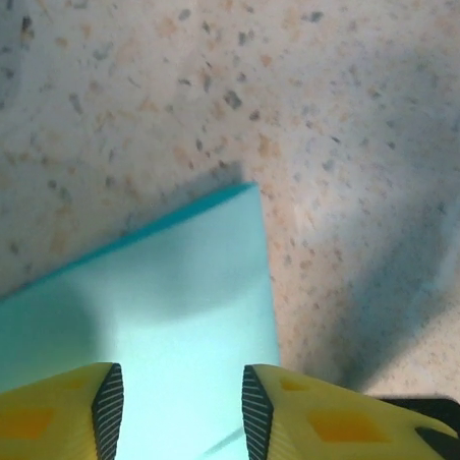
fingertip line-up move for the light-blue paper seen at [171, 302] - left 0.3 centimetres, up 1.0 centimetres
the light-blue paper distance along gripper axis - 1.7 centimetres
